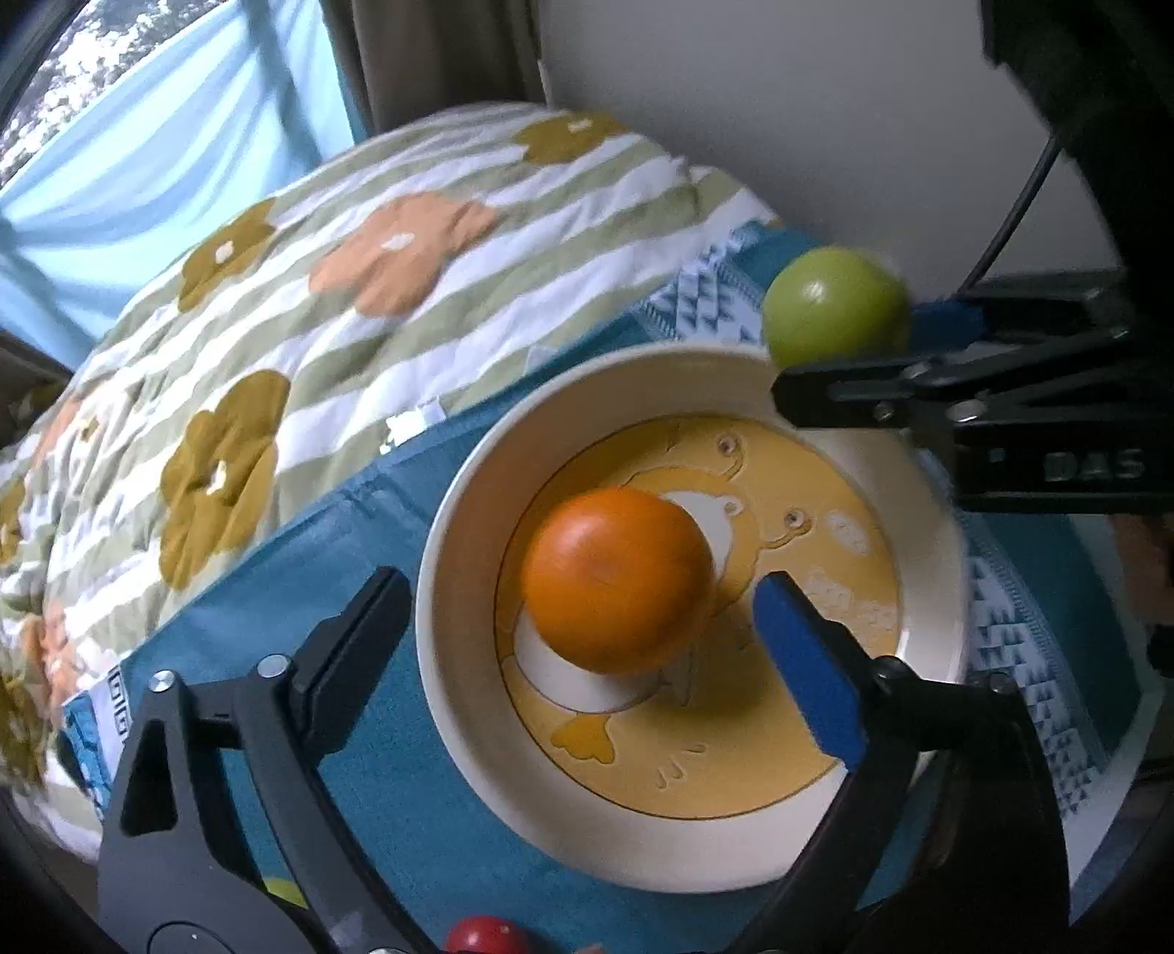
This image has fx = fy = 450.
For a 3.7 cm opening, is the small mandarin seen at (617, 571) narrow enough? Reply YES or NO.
NO
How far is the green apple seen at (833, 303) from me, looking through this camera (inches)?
About 4.2 in from the camera.
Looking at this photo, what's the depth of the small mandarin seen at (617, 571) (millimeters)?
Around 117 mm.
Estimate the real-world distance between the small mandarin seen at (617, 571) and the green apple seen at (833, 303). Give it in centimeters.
9.5 cm or so.
